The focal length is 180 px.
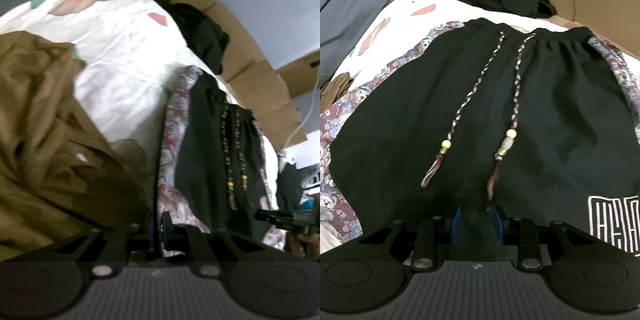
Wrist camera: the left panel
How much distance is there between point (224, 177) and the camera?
0.378 metres

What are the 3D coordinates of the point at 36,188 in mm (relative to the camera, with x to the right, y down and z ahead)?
(-121, 26, 150)

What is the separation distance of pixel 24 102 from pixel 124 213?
17.1 centimetres

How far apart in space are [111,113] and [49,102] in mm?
90

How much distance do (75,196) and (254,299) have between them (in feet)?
0.593

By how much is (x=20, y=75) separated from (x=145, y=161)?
0.202 meters

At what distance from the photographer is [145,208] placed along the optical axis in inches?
8.78

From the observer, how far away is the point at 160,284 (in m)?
0.050

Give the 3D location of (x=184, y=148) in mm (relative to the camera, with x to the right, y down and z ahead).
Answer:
(42, -19, 313)

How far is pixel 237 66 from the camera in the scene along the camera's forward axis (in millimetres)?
623

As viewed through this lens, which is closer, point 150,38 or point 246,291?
point 246,291

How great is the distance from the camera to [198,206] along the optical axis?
0.293 meters

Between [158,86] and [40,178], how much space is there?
269 mm

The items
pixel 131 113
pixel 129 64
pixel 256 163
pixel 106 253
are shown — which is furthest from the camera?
pixel 256 163

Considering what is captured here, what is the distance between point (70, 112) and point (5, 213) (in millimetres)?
141

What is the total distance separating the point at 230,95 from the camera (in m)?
0.574

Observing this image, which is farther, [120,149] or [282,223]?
[282,223]

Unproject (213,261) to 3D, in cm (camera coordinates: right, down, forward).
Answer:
(2.1, 3.9, 6.2)

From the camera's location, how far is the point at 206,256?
6.7cm

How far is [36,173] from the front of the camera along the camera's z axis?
146mm

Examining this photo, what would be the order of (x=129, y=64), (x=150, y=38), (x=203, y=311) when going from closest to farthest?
(x=203, y=311) → (x=129, y=64) → (x=150, y=38)

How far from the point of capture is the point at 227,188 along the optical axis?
0.374 m

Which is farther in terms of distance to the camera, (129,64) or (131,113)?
(129,64)
